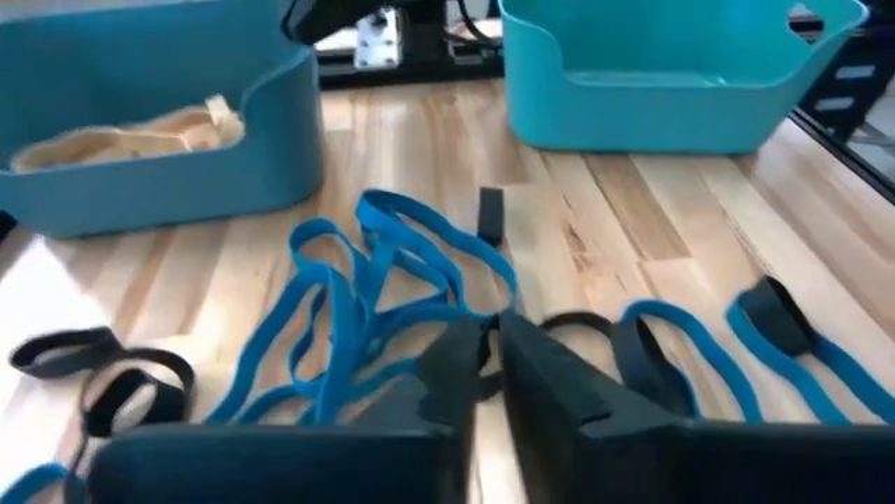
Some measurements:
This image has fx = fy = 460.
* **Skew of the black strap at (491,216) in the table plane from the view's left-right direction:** 86 degrees
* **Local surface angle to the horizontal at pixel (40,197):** 79 degrees
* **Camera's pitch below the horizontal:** 46 degrees
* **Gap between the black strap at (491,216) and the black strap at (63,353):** 24.3 centimetres
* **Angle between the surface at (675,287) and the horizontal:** 0 degrees
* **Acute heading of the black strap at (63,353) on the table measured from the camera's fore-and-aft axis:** 75 degrees
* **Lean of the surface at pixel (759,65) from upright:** 1 degree
